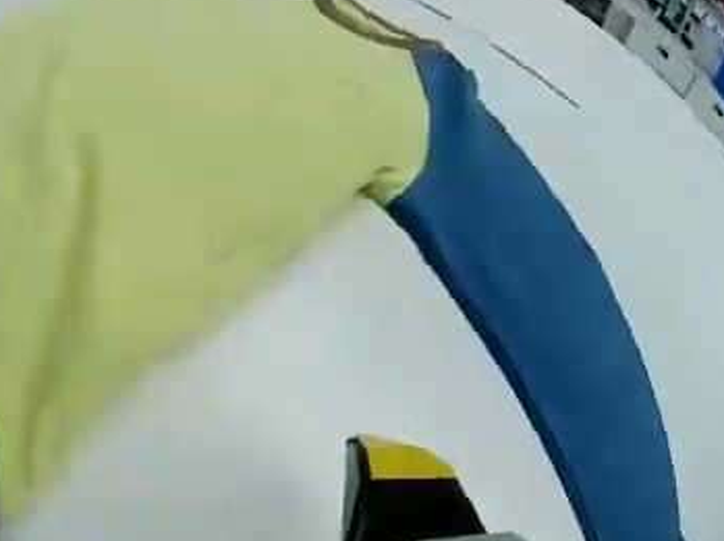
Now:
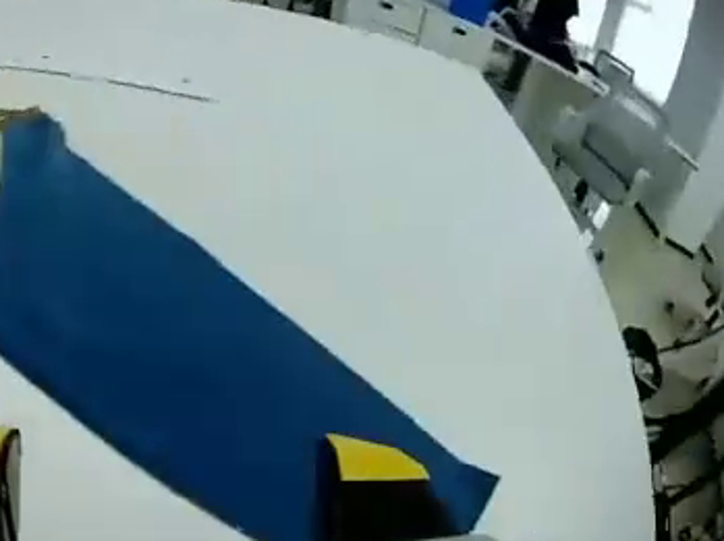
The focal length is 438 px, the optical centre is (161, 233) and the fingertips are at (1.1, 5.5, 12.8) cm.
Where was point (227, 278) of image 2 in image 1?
[612, 296]
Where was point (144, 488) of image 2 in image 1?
[556, 487]
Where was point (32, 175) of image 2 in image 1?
[459, 116]
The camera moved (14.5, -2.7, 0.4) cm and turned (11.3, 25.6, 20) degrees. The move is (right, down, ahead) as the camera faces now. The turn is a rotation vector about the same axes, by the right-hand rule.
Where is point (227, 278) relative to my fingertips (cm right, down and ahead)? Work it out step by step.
Same point in image 1: (612, 296)
Lens distortion: too large to triangulate
Depth by eye ~ 24.9 cm
Right of the camera = (x - centre x) * depth / focal length = (227 - 161) * 24.9 / 438 = 3.8 cm
Down from the camera = (y - centre y) * depth / focal length = (278 - 233) * 24.9 / 438 = 2.6 cm
Offset = (right, down, depth) - fingertips = (3.8, 2.6, 24.9) - (1.1, 5.5, 12.8) = (2.7, -2.9, 12.1) cm
Would the fingertips close on that exact spot? no
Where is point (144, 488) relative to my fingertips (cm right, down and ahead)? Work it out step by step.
Same point in image 1: (556, 487)
Lens distortion: too large to triangulate
Depth by eye ~ 15.9 cm
Right of the camera ~ -0.7 cm
Down from the camera ~ 10.5 cm
Offset = (right, down, depth) - fingertips = (-0.7, 10.5, 15.9) - (1.1, 5.5, 12.8) = (-1.8, 5.0, 3.1) cm
Would the fingertips close on that exact spot? no
